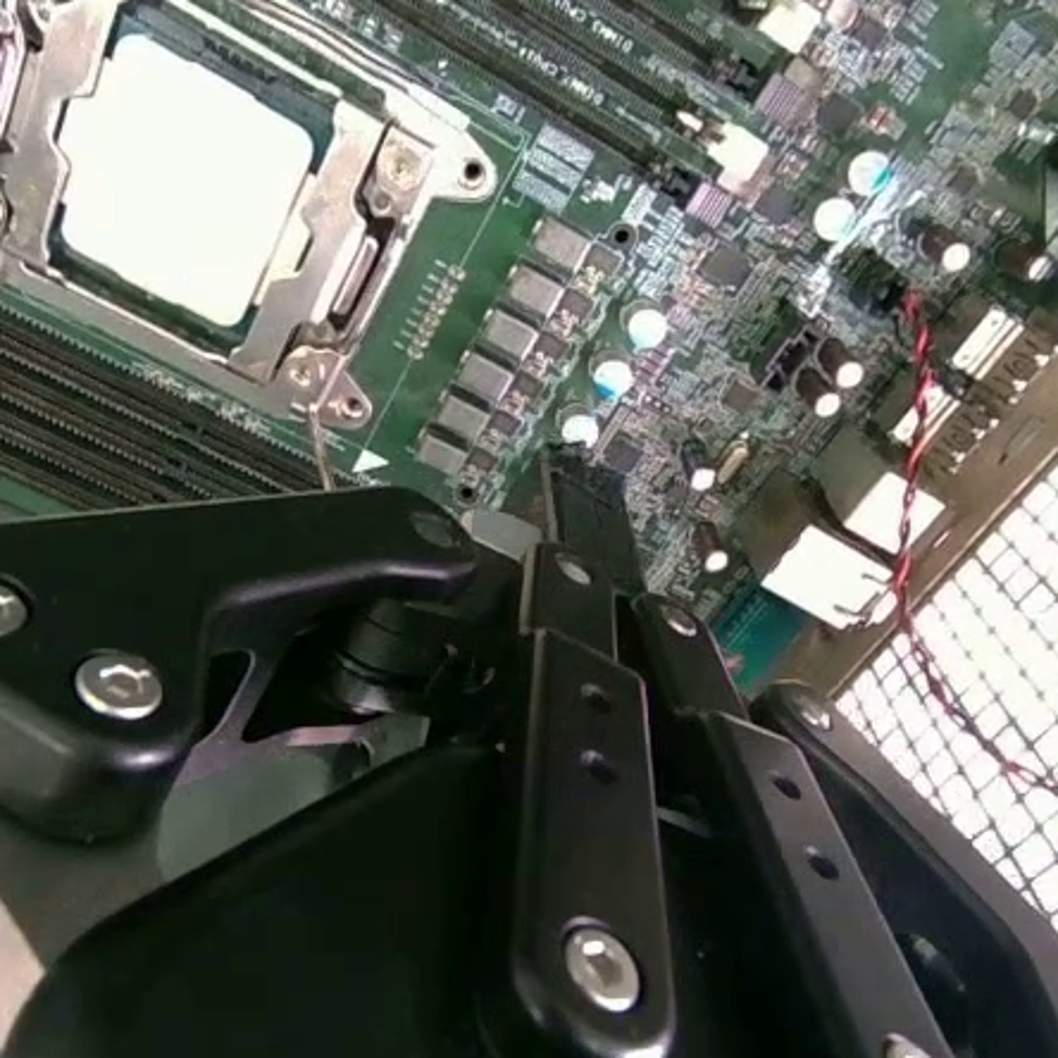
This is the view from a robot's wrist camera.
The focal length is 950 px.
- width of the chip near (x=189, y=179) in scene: 4 cm
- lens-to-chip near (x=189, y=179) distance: 18 cm
